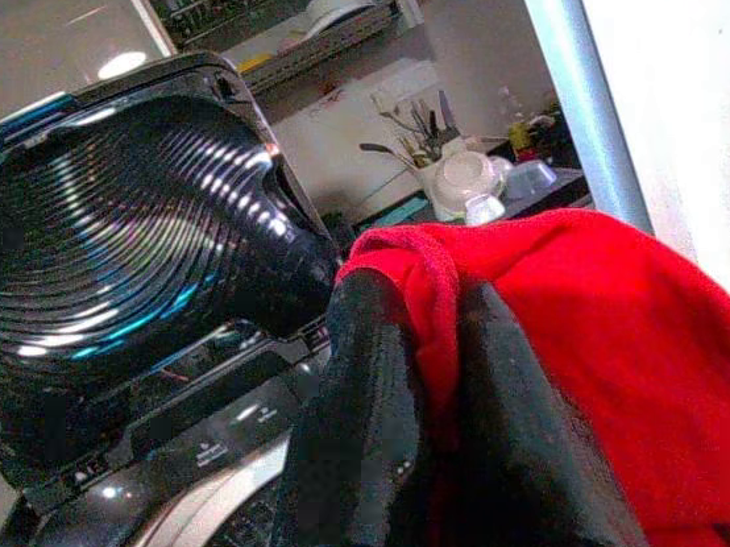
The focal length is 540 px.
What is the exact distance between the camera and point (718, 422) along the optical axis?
0.288 feet

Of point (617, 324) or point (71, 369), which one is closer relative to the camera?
point (617, 324)

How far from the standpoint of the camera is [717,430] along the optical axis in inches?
3.44

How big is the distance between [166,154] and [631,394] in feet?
2.083

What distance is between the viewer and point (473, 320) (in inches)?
2.85

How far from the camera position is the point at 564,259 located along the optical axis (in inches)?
4.08

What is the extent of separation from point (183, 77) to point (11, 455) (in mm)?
486

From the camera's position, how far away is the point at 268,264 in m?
0.663

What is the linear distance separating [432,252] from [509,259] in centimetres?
2.4

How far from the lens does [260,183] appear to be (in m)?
0.667

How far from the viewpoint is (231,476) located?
0.727m

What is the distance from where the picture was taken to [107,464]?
2.277 ft

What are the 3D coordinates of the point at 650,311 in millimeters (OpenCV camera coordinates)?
(53, 7, 97)

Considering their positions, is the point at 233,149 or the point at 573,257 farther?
the point at 233,149

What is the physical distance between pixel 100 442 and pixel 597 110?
685 mm

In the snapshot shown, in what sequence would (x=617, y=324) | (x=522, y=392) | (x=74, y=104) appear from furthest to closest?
(x=74, y=104) > (x=617, y=324) > (x=522, y=392)

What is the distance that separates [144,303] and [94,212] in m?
0.119

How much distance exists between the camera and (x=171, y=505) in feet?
2.258

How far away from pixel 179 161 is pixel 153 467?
0.405 meters

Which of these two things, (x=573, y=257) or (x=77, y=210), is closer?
(x=573, y=257)

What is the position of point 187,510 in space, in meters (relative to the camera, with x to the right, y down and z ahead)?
(-0.225, 0.301, 0.685)

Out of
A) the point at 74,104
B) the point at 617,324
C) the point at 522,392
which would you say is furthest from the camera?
the point at 74,104

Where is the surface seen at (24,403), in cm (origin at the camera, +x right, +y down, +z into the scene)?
(-39.3, 15.0, 62.6)
